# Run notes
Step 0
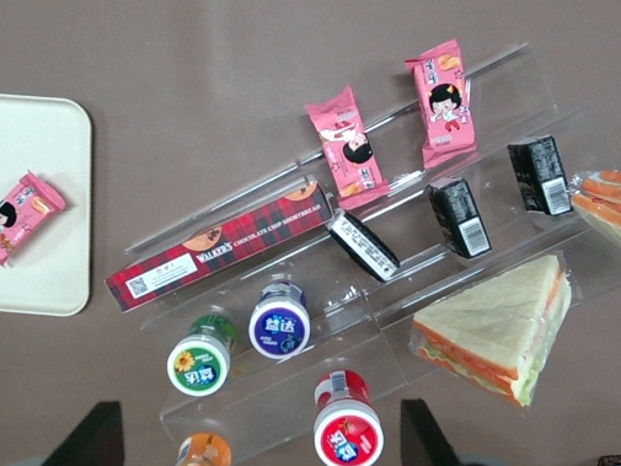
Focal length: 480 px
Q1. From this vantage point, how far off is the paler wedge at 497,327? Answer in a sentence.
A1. As far as I can tell, the paler wedge at 497,327 is 37.3 cm from the camera.

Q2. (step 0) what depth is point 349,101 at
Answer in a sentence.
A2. The distance between the lens and point 349,101 is 50.3 cm.

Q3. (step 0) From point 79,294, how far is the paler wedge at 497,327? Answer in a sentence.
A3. The estimated distance from the paler wedge at 497,327 to point 79,294 is 48.6 cm.

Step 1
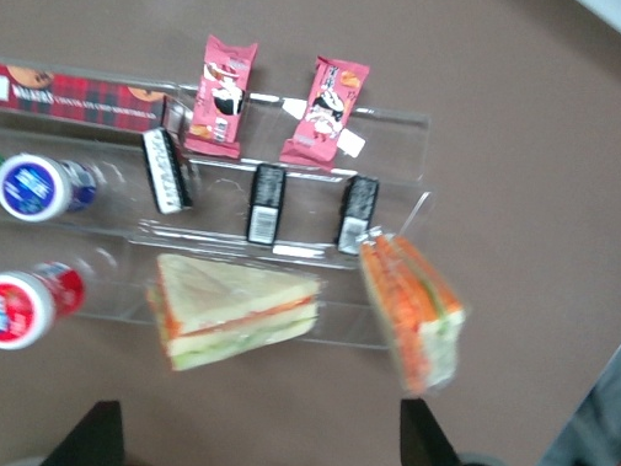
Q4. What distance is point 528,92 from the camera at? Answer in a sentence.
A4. The scene depth at point 528,92 is 58.4 cm.

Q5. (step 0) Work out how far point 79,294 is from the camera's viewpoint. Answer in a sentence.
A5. Relative to the camera, point 79,294 sits at a depth of 58.4 cm.

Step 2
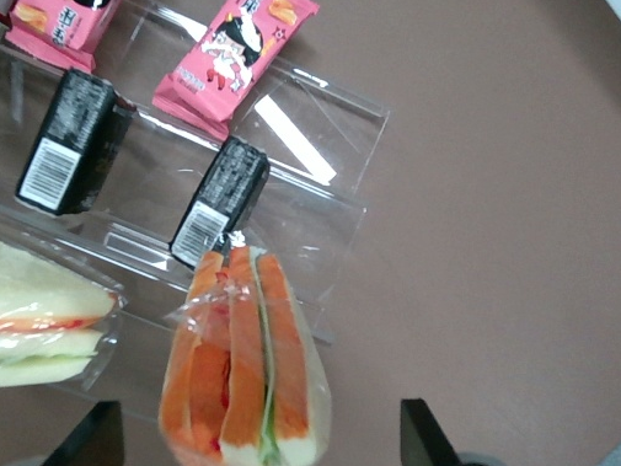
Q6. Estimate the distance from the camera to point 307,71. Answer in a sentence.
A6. In this image, the depth of point 307,71 is roughly 39.5 cm.

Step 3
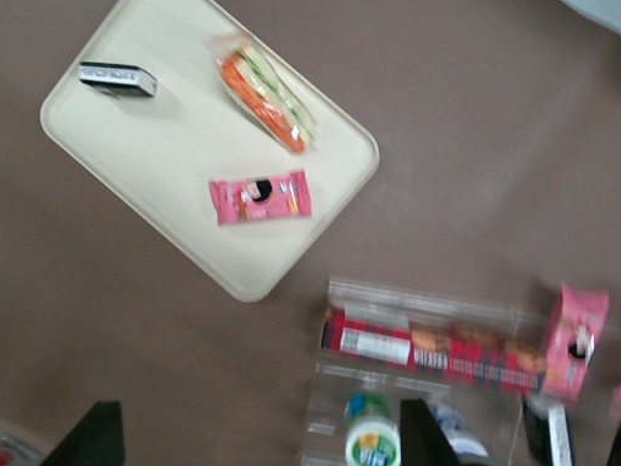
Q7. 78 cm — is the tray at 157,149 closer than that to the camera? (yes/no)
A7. Yes

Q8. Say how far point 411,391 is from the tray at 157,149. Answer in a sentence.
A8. Point 411,391 and the tray at 157,149 sit about 45.4 cm from each other.

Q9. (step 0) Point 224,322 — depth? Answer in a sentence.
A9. The camera sees point 224,322 at a depth of 48.7 cm.

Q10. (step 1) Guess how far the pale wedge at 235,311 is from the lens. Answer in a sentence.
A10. The pale wedge at 235,311 lies at roughly 34.8 cm from the camera.

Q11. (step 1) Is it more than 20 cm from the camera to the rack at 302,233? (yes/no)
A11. Yes

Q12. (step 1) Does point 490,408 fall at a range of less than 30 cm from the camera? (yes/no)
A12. No

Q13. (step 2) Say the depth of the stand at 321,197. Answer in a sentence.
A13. The stand at 321,197 is at a depth of 40.3 cm.

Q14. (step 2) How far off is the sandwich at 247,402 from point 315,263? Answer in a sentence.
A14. The distance of point 315,263 from the sandwich at 247,402 is about 25.2 cm.

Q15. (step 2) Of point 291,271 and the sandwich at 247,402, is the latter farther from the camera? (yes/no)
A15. No

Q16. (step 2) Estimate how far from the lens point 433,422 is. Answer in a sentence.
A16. Point 433,422 is at a depth of 12.2 cm.

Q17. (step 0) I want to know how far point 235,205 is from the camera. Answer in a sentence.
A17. The distance from the camera to point 235,205 is 57.2 cm.

